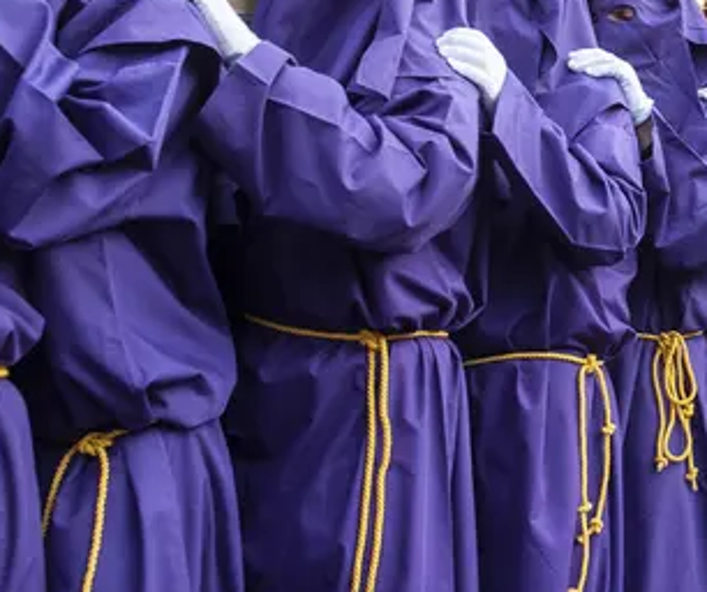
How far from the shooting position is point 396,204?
7.99ft

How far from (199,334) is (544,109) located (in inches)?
43.1

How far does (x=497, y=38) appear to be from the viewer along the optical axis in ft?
10.6

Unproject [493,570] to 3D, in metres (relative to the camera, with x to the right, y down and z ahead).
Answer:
(0.31, 0.61, 2.97)

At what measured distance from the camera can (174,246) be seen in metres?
2.44

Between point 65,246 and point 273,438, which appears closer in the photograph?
point 65,246

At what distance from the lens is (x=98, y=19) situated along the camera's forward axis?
2.33 metres

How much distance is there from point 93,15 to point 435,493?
3.78 ft

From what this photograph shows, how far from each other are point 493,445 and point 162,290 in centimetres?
96

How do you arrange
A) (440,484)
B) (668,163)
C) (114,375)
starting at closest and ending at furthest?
(114,375) < (440,484) < (668,163)

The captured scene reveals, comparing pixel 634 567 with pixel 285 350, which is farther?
pixel 634 567

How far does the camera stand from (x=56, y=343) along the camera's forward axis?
2.28 metres

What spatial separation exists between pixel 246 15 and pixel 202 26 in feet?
2.82

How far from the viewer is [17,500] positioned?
2140mm

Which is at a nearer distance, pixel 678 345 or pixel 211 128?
pixel 211 128

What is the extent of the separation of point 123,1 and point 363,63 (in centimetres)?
53

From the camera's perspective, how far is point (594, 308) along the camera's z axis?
3.06 meters

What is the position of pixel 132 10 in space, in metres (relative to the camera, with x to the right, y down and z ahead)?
(-0.39, -0.50, 2.31)

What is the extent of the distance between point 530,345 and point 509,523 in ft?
1.33

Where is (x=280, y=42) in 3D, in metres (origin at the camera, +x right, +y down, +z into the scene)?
(-0.16, -0.55, 2.85)

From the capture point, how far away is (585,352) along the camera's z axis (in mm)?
3123

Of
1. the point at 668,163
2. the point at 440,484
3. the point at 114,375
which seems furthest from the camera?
the point at 668,163

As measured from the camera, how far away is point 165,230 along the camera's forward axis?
7.98ft
